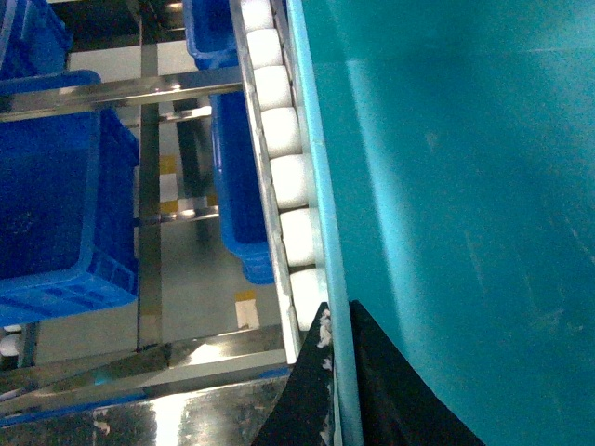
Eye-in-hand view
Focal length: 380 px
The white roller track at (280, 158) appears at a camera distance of 0.22 metres.
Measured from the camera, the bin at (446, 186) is 0.20 metres away.
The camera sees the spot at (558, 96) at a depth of 0.22 metres.
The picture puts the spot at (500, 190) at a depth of 0.20 metres.
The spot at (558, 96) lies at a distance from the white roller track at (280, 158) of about 0.17 metres.
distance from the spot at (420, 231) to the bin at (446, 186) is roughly 0.03 metres
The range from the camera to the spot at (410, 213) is 0.19 metres.
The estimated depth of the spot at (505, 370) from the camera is 0.17 metres.
